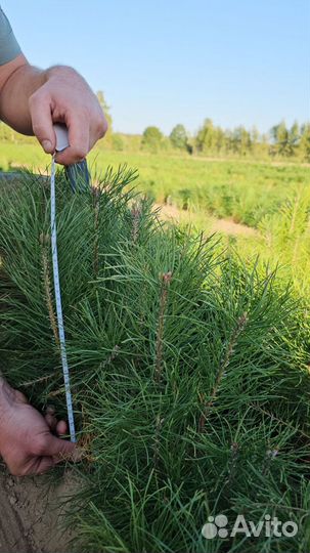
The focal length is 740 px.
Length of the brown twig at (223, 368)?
11.5 centimeters
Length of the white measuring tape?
33.4 centimeters
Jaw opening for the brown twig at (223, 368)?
0.7 centimeters
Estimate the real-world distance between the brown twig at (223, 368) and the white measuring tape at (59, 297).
20.5 centimeters
